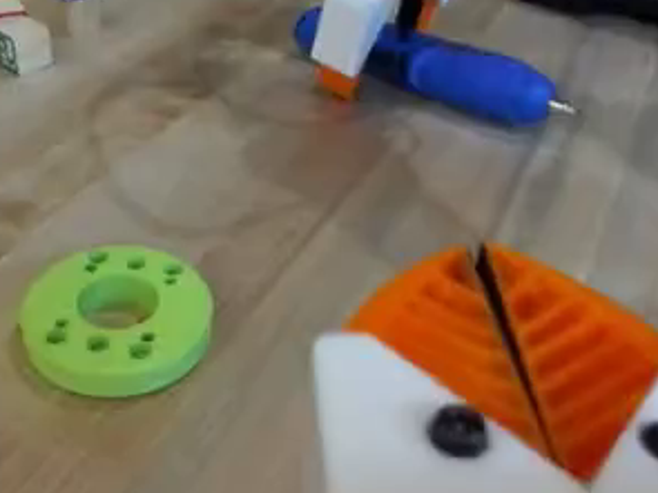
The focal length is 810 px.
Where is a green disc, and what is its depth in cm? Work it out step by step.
Location: (117, 311)
Edge pixels: (21, 321), (210, 321)
Apparent span = 210 - 21 = 189 px
Physical span: about 8.5 cm
Depth = focal length * physical span / apparent span = 810 * 8.5 / 189 = 36.4 cm
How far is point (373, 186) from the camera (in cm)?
51.2
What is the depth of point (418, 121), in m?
0.582
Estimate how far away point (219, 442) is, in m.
0.346
